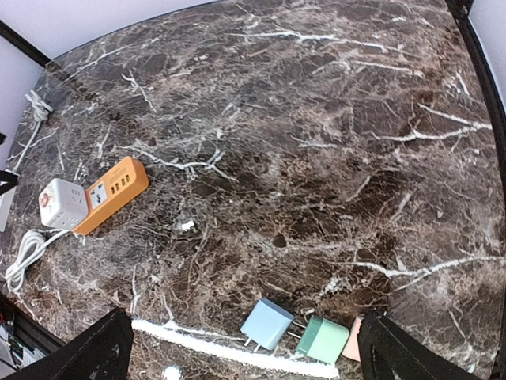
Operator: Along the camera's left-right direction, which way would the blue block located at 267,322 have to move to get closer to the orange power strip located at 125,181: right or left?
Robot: left
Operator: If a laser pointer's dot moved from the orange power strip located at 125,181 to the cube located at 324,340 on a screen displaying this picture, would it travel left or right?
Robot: right
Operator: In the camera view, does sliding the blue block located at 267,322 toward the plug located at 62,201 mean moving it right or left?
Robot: left
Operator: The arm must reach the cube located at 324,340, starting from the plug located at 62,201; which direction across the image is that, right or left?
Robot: right
